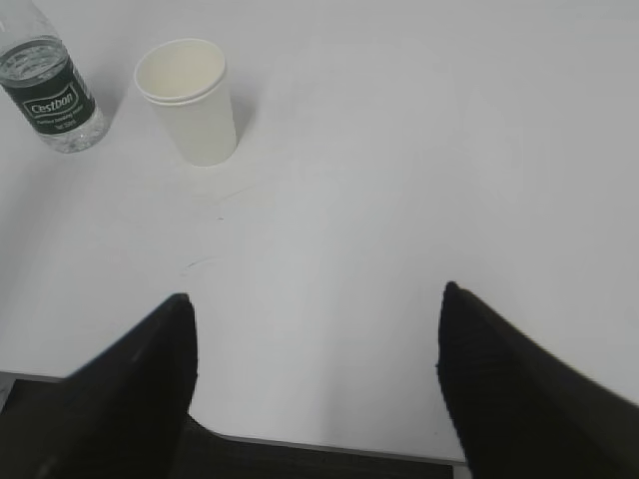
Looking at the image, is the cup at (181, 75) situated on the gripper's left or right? left
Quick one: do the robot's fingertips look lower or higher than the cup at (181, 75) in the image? Lower
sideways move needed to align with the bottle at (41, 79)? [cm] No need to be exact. 21 to the left
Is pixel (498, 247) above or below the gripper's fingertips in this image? Above
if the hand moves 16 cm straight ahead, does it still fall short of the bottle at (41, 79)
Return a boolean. True
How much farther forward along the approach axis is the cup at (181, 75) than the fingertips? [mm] 325
